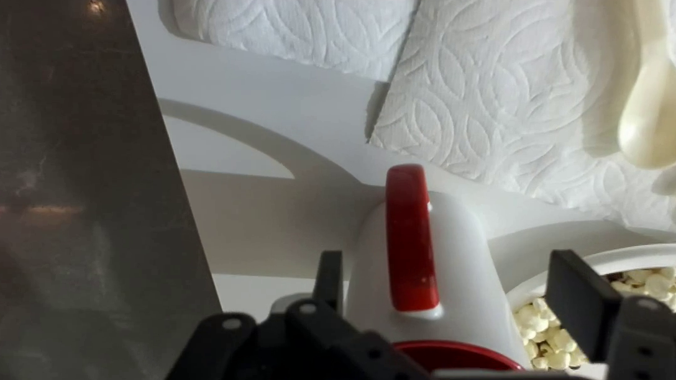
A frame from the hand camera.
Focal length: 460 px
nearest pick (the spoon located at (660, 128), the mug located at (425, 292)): mug
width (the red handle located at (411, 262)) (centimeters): 1.5
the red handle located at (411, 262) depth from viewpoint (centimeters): 15.5
